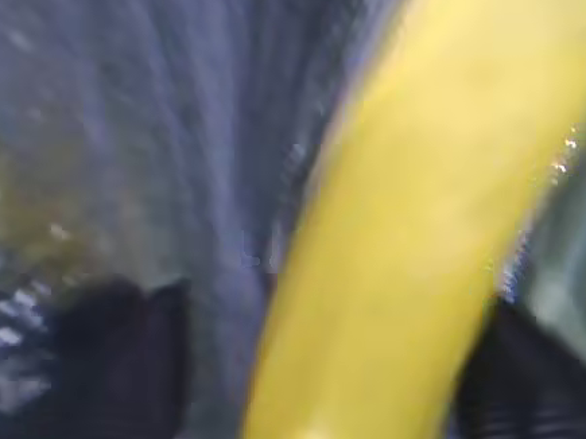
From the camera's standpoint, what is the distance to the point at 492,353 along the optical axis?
0.291ft

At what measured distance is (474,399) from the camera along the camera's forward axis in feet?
0.274

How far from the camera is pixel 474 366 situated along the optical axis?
8.6cm

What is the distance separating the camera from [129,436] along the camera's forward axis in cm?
7.7

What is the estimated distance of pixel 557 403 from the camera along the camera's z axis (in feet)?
0.252

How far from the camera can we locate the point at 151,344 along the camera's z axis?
0.094m

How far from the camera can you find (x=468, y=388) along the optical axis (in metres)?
0.085

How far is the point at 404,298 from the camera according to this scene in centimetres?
7.8

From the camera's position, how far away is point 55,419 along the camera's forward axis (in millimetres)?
74
